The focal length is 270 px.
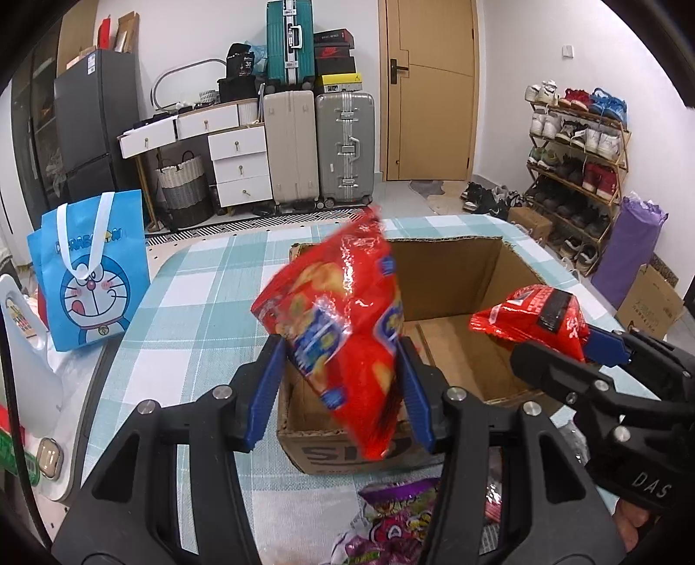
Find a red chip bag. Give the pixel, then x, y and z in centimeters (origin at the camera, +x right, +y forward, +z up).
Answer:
[343, 330], at (0.2, 9.9, -2.2)

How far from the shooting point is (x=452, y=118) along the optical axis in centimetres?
253.1

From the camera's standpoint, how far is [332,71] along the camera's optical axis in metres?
1.869

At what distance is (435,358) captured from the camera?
0.297 meters

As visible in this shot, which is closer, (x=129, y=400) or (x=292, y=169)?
(x=129, y=400)

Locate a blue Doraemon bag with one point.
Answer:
(89, 270)

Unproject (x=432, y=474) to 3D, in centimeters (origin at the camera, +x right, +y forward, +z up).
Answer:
(8.8, 18.8, -19.0)

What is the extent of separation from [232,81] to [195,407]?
7.790 ft

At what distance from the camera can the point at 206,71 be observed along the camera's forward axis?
1615 millimetres

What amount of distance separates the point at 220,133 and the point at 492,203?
2448 millimetres

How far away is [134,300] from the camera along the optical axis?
46.4 cm

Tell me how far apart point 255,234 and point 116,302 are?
0.368 meters

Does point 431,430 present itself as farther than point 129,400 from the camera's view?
No

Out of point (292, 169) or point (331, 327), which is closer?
point (331, 327)

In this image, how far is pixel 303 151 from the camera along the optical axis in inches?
80.96

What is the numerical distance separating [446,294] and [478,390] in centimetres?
12.8

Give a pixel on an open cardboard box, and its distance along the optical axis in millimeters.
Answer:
(452,270), 296 millimeters

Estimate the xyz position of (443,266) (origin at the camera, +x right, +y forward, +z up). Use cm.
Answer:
(12.0, 29.2, 0.7)

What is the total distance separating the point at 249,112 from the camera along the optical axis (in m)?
1.812

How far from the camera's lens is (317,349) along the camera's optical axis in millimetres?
101
